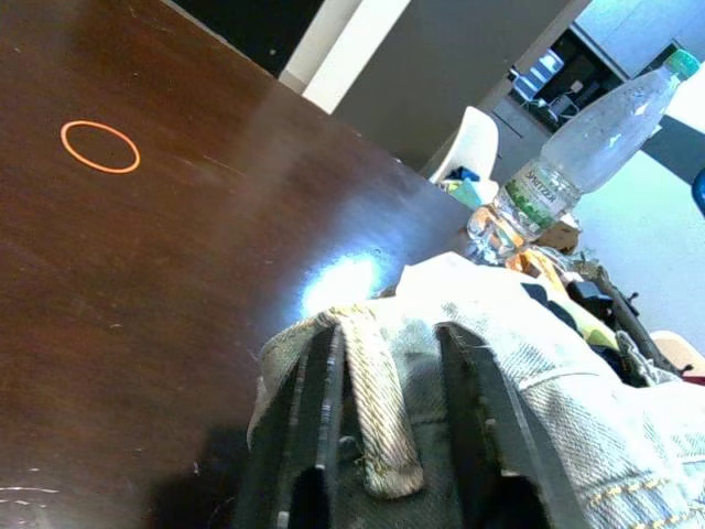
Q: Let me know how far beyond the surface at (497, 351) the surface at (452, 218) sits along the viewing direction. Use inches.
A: 19.8
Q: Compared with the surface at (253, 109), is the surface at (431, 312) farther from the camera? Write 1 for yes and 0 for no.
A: 0
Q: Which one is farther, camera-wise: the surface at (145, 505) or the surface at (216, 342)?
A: surface at (216, 342)
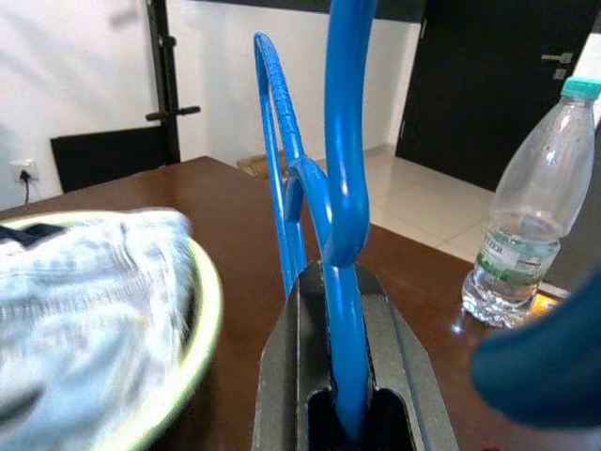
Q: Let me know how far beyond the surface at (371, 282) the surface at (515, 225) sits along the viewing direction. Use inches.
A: 11.9
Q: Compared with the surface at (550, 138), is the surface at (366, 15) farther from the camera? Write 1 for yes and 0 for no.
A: 0
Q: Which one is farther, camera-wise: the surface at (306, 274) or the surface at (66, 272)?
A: surface at (66, 272)
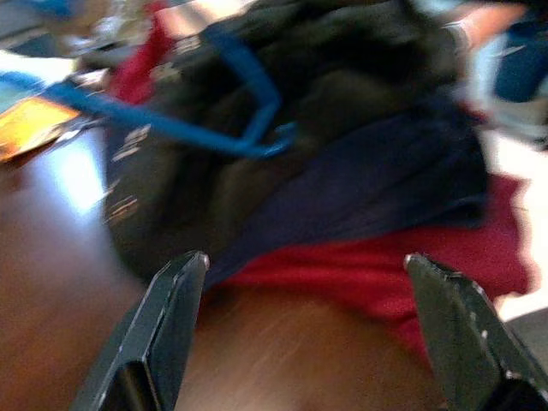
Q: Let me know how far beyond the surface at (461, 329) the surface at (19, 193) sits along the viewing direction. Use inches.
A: 12.1
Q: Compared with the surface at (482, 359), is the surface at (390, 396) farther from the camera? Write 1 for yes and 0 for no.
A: 1
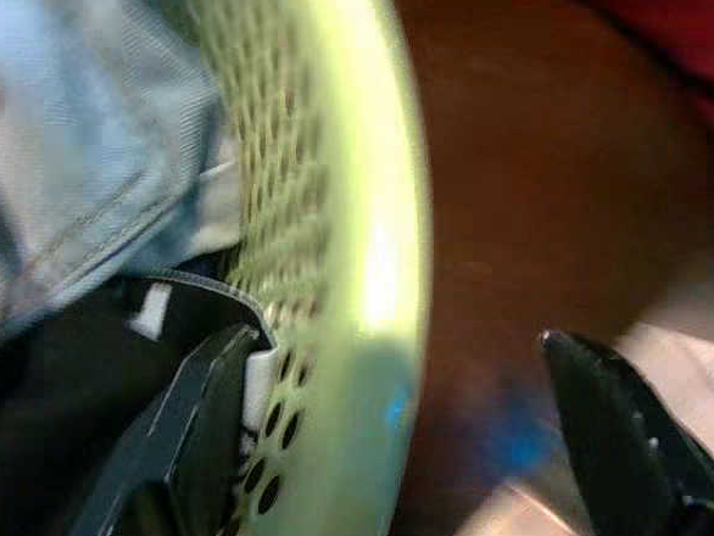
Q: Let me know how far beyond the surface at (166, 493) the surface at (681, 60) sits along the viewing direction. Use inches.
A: 4.9
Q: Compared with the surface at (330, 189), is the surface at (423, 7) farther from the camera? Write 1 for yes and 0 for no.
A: 1
